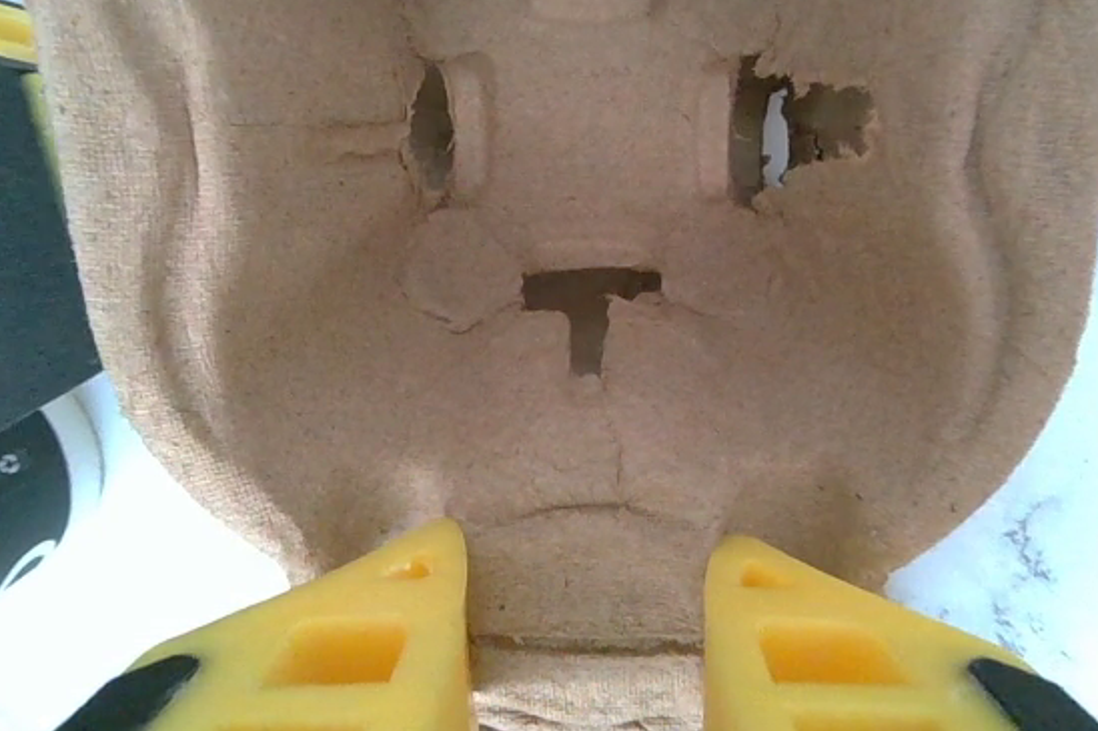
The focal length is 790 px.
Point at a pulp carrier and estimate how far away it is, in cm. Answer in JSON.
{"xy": [586, 45], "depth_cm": 11.6}
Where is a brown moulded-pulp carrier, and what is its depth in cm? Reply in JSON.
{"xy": [586, 167], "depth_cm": 11.9}
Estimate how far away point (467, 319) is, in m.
0.108
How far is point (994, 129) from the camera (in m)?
0.077
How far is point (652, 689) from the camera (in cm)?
8.3
